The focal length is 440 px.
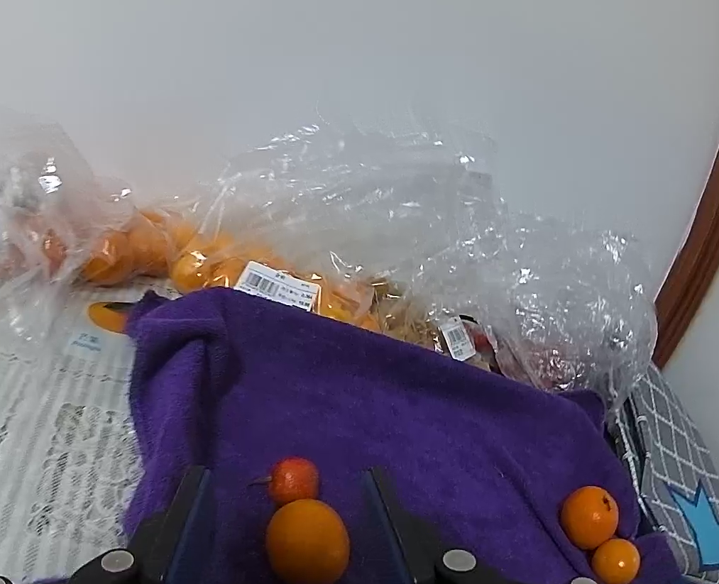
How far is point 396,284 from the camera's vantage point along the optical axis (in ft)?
1.254

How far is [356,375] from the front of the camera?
0.288 m

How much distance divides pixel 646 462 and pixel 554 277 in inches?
7.86

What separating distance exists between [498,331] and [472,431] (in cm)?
11.6

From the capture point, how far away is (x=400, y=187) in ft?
1.282

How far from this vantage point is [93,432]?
0.165 meters

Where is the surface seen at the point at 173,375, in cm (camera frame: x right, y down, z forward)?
(-8.2, 3.5, 17.8)

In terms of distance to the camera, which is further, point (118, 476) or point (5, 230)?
point (5, 230)

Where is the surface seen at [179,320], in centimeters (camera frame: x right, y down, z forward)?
(-8.6, 1.2, 19.7)

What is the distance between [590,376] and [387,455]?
0.879 feet

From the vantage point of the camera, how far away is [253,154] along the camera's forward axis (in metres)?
0.342

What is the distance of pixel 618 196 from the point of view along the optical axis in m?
0.528

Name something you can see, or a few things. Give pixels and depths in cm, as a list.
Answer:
- small red fruit [293,480]: 16.9 cm
- orange [307,542]: 13.6 cm
- purple towel [366,400]: 28.0 cm

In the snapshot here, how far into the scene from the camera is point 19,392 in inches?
6.29

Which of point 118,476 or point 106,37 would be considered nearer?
point 118,476

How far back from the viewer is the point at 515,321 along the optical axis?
40.8 centimetres

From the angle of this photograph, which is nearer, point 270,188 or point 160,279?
point 160,279

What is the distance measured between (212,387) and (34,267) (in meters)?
0.130
